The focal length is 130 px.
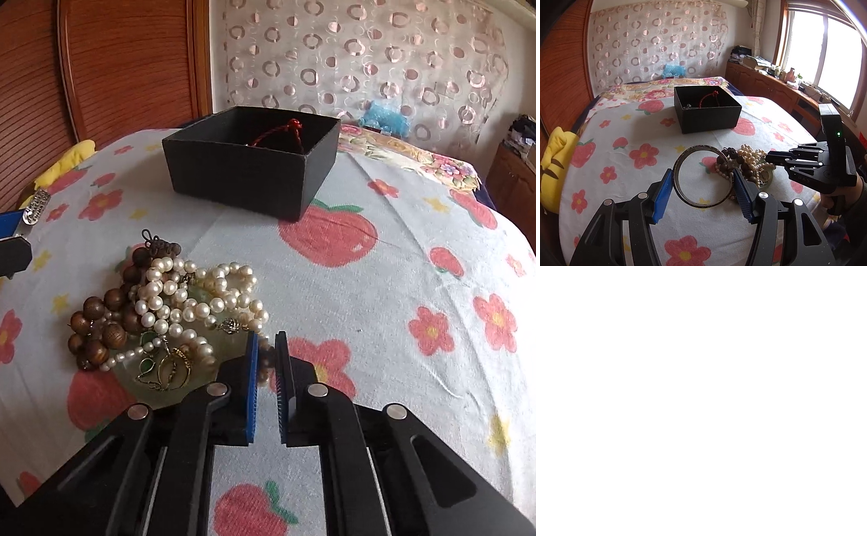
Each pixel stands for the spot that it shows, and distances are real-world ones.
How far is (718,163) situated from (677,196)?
8.4cm

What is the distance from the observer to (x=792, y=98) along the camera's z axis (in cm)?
107.2

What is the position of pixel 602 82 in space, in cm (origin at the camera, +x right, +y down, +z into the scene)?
(-166.6, -93.9, 142.1)

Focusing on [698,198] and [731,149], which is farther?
[731,149]

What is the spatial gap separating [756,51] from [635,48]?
77.95 inches

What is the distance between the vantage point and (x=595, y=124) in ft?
0.804

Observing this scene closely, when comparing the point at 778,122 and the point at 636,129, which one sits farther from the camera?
the point at 778,122

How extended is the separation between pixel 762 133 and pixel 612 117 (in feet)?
1.300

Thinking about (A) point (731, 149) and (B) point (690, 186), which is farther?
(A) point (731, 149)

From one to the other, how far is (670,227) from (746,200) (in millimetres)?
110

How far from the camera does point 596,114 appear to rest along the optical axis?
278mm

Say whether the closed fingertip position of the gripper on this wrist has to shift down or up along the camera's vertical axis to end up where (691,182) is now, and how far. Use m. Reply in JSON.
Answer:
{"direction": "down", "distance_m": 0.029}

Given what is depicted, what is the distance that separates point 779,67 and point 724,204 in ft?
7.032

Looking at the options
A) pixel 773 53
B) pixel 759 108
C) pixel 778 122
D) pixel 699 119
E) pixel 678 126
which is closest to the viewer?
pixel 699 119

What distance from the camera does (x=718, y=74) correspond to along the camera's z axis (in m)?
2.130

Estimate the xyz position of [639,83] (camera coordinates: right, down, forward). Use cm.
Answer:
(-71.8, -62.5, 118.8)

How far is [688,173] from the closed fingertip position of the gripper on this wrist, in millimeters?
64

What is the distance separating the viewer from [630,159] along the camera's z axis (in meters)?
0.191

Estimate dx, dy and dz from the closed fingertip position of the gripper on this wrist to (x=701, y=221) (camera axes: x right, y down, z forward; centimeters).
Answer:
(-0.3, 7.0, 0.5)

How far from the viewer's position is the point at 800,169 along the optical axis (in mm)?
142

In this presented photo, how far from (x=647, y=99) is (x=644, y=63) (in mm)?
1177

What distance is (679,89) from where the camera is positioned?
30.3cm

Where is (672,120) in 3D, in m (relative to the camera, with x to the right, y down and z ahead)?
(-0.072, -0.043, 0.285)

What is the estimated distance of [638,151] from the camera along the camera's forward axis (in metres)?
0.206

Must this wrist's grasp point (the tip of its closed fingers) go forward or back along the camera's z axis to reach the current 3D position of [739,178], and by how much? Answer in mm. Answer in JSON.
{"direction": "back", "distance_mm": 33}

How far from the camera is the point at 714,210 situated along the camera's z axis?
148 millimetres

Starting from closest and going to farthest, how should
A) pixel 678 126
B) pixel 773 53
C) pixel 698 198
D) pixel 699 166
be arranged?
pixel 698 198, pixel 699 166, pixel 678 126, pixel 773 53
